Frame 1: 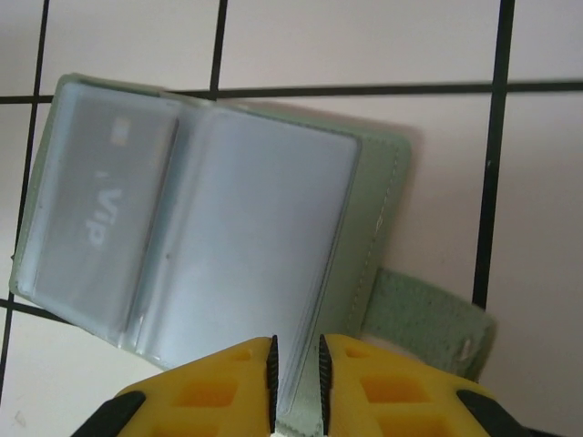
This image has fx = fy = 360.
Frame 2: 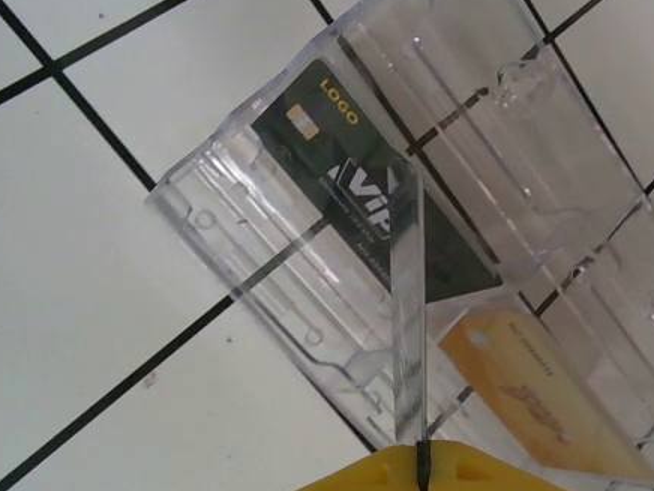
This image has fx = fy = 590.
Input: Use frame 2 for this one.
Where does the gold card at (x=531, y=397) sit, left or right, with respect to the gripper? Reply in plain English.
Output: Right, that's it.
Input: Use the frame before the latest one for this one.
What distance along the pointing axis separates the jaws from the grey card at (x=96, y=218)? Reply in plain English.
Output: Around 2.5 inches to go.
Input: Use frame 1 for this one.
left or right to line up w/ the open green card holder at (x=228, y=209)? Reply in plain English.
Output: I'm going with left.
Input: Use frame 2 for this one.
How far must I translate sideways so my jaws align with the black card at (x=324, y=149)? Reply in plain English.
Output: Should be 1.2 inches to the left.
